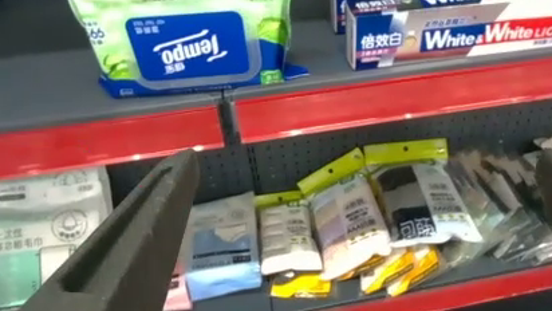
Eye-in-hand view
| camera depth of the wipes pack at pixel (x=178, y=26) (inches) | 15 |
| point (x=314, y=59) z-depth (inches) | 18 |
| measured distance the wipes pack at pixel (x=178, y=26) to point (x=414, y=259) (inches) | 19 |
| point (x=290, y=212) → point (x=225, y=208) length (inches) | 5 |
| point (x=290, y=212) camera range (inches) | 31 |
